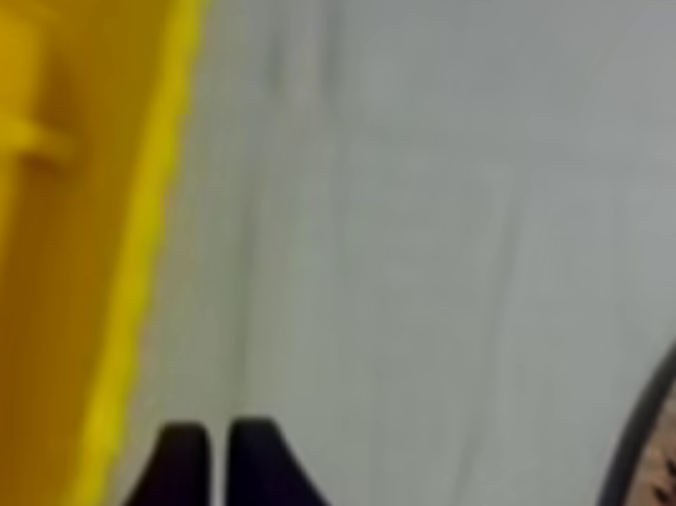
Prompt: What is the depth value of the spot at pixel (3, 29)? A rough figure will do.
Response: From the viewpoint of this photo, the spot at pixel (3, 29) is 333mm away.

Prompt: Find the distance between the spot at pixel (646, 309) and the spot at pixel (421, 345). A rough figure will do.
Response: The 3D distance between the spot at pixel (646, 309) and the spot at pixel (421, 345) comes to 97mm.

Prompt: Can you see whether the spot at pixel (646, 309) or the spot at pixel (100, 13) is farther from the camera?
Response: Of the spot at pixel (646, 309) and the spot at pixel (100, 13), the one with the larger depth is the spot at pixel (646, 309).

Prompt: What depth would a depth sensor at the camera report for the spot at pixel (474, 46)? A rough figure will do.
Response: The distance from the camera to the spot at pixel (474, 46) is 390mm.

Prompt: Find out if the spot at pixel (386, 1) is farther than 200mm from the camera
(yes/no)
Response: Yes

Prompt: how far away is the spot at pixel (373, 234) from the camera in this shot
A rough figure will do.
Response: The spot at pixel (373, 234) appears at a camera distance of 362mm.

